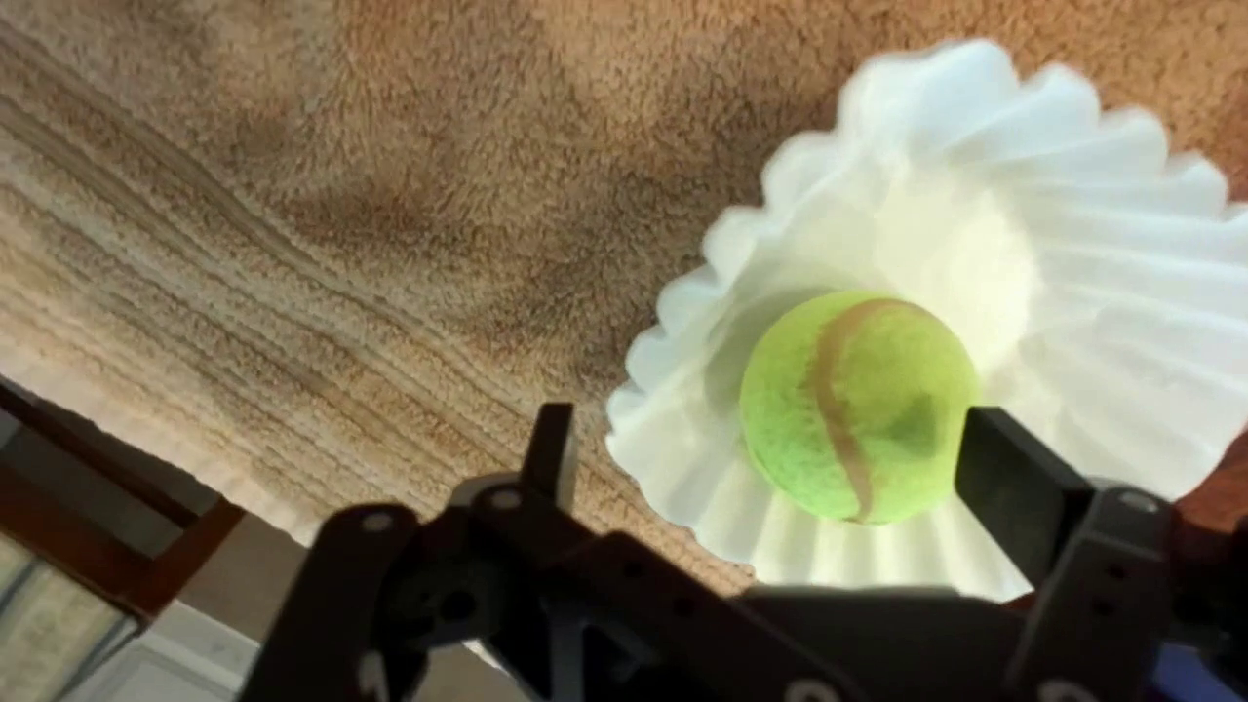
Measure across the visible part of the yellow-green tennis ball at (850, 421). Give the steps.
Real span ~ 6.1 cm
Edge pixels: (824, 518), (885, 296)
Span in pixels = sqrt((885 - 824)**2 + (518 - 296)**2) = 230 px
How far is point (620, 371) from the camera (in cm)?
23.1
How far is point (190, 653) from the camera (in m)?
1.295
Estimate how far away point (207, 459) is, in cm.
26.0
